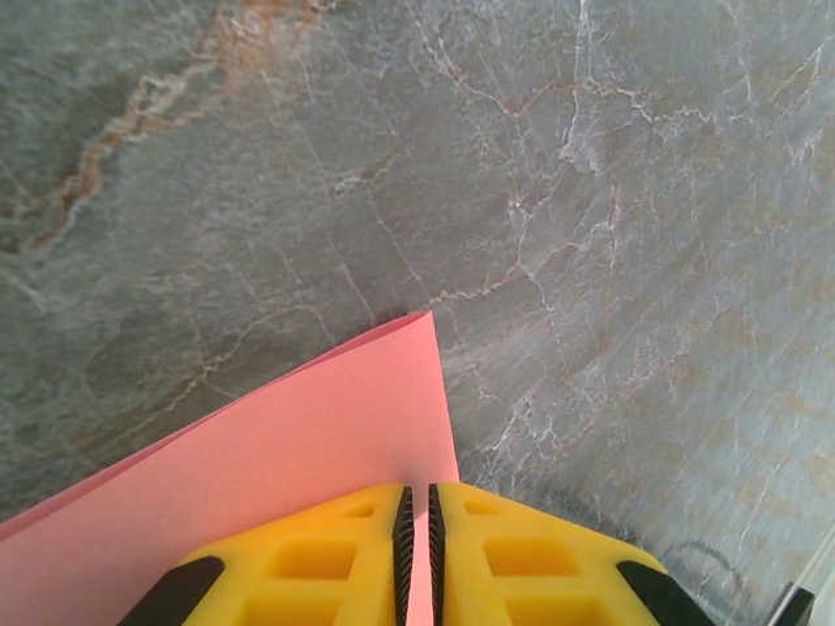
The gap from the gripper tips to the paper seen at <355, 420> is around 0.024 m.
